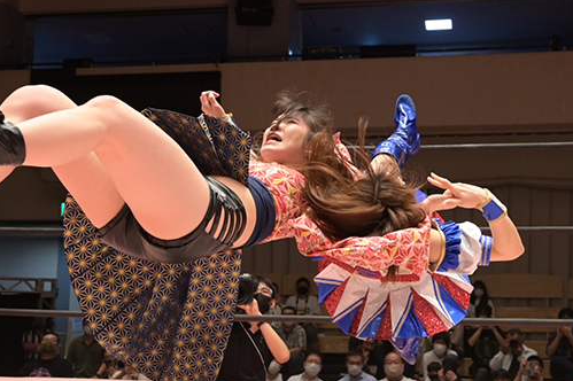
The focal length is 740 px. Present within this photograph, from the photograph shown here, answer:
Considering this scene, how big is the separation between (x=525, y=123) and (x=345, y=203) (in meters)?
5.03

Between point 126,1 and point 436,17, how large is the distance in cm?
333

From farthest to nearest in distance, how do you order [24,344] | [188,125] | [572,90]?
[572,90] → [24,344] → [188,125]

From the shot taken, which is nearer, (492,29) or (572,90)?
(572,90)

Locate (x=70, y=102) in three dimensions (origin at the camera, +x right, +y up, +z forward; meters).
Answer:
(-0.40, 0.16, 1.39)

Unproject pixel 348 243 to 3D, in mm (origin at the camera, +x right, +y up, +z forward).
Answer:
(125, -108, 1498)

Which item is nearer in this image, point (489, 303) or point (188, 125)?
point (188, 125)

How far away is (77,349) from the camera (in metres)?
4.77

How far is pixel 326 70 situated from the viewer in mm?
6542

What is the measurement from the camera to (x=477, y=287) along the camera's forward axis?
18.0 feet

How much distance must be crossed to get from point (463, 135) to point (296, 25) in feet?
6.29

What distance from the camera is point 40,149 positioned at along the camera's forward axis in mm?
1111

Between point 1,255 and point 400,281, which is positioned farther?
point 1,255

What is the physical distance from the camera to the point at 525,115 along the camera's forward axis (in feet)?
20.3

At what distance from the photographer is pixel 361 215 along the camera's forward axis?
155 centimetres

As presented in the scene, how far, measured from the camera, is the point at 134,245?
4.59 feet

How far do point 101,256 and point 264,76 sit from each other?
5233 millimetres

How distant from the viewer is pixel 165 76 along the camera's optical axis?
6.94m

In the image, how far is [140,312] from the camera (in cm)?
150

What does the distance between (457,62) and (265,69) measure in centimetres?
167

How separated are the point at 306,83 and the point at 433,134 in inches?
47.5

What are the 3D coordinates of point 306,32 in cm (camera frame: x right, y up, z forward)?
(22, 180, 847)

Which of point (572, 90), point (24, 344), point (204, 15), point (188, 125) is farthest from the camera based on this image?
point (204, 15)
